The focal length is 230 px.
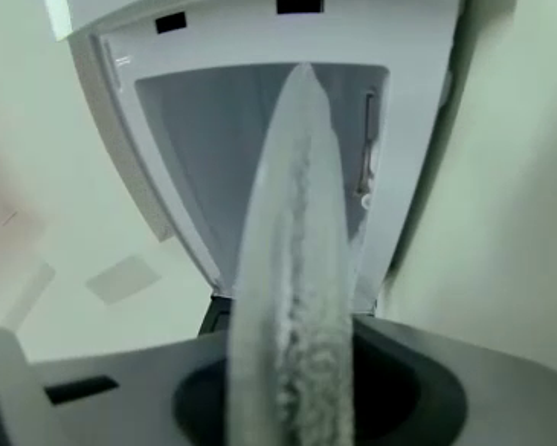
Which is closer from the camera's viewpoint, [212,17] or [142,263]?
[212,17]

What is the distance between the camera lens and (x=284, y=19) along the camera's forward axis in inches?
3.67

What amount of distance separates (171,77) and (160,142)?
5.7 cm

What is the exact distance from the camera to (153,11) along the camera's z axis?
0.10 m

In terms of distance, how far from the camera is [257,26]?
0.326 feet

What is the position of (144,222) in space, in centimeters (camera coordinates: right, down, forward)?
(-43.3, 0.3, 71.6)

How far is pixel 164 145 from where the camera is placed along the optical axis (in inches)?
7.51

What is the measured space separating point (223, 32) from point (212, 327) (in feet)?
1.06

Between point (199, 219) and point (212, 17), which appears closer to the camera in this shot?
point (212, 17)

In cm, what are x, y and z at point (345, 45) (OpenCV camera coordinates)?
(3.2, -9.4, 9.8)

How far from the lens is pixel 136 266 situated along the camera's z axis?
0.82 meters

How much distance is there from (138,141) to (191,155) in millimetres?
57

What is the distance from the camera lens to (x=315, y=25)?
0.304ft

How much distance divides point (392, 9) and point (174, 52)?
0.13 meters

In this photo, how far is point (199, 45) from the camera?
114mm

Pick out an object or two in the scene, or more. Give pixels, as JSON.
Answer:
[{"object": "plate", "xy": [295, 255]}]

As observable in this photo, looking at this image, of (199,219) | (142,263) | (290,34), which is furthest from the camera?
(142,263)

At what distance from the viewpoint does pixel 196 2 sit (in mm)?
92
